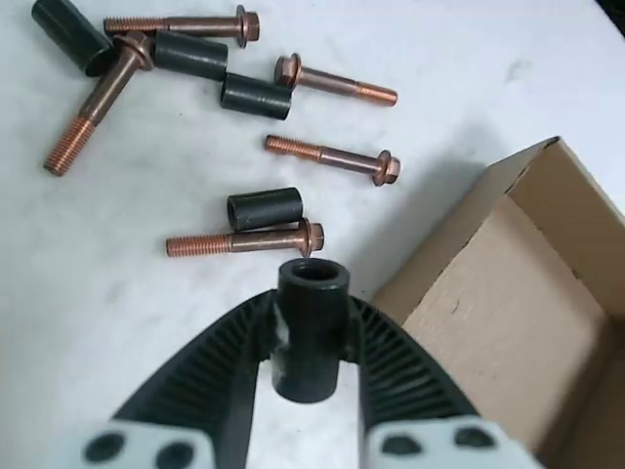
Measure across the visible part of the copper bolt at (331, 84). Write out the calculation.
True size ≈ 7.1 cm
Opposite edges: (275, 64), (391, 105)
Size in the image = √((391 − 275)² + (105 − 64)²) = 123 px
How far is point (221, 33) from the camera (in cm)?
22.0
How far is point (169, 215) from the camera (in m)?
0.20
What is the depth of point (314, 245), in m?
0.22
